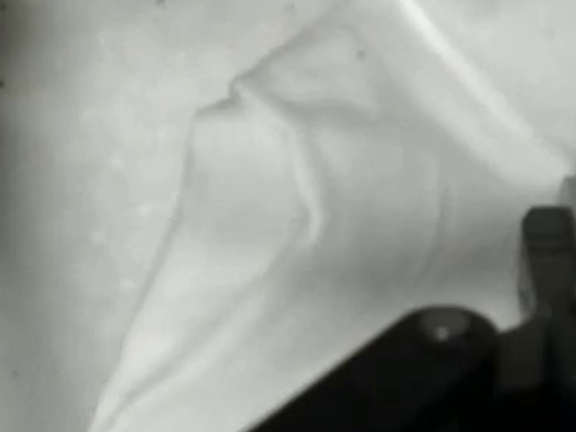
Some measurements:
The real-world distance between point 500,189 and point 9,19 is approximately 119 mm.
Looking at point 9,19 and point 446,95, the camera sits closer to point 446,95.
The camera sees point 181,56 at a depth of 231 mm.
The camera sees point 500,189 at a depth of 171 mm.
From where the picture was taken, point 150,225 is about 236 mm away.
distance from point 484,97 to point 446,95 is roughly 7 mm
